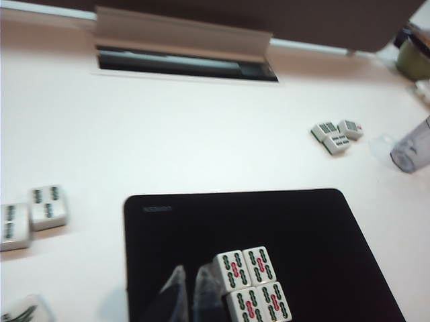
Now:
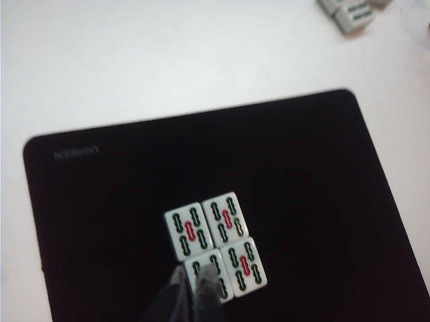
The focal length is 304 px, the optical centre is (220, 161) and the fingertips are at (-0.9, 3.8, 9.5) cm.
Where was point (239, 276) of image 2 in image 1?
[271, 310]
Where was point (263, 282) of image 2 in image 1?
[288, 317]
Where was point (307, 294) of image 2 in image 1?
out of view
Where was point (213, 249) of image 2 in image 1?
[251, 285]
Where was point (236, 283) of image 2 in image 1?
[268, 314]
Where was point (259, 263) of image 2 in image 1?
[285, 302]
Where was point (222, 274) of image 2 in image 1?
[258, 306]
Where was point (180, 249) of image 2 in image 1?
[228, 282]
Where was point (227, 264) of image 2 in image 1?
[261, 299]
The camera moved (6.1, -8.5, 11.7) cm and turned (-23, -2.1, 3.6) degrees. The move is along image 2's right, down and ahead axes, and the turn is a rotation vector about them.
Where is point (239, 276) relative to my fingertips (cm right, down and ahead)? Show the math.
In image 1: (271, 310)
Lens distortion: small
Without the rotation = (271, 310) rotated by (23, 2.1, -3.6) degrees = (282, 175)
Shift in y = 175 - 276 = -101 px
Pixels from centre = 175 - 161 = 14 px
Depth = (focal length * move down - pixels from centre * move ahead) / shift = (304 * (-8.5) - 14 * 11.7) / (-101) = (-2584 - 163.8) / (-101) = -2747.8 / (-101) = 27.2 cm
Right of the camera = (x - centre x) * depth / focal length = (239 - 220) * 27.2 / 304 = 1.7 cm
Down from the camera = (y - centre y) * depth / focal length = (276 - 161) * 27.2 / 304 = 10.3 cm
Offset = (right, down, depth) - fingertips = (1.7, 10.3, 27.2) - (-0.9, 3.8, 9.5) = (2.6, 6.5, 17.7) cm
Between the fingers? no
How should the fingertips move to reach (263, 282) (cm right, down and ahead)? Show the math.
In image 1: (288, 317)
Lens distortion: small
Without the rotation = (288, 317) rotated by (23, 2.1, -3.6) degrees = (297, 180)
Shift in y = 180 - 282 = -102 px
Pixels from centre = 180 - 161 = 19 px
Depth = (focal length * move down - pixels from centre * move ahead) / shift = (304 * (-8.5) - 19 * 11.7) / (-102) = (-2584 - 222.3) / (-102) = -2806.3 / (-102) = 27.5 cm
Right of the camera = (x - centre x) * depth / focal length = (263 - 220) * 27.5 / 304 = 3.9 cm
Down from the camera = (y - centre y) * depth / focal length = (282 - 161) * 27.5 / 304 = 10.9 cm
Offset = (right, down, depth) - fingertips = (3.9, 10.9, 27.5) - (-0.9, 3.8, 9.5) = (4.8, 7.1, 18.0) cm
Between the fingers? no
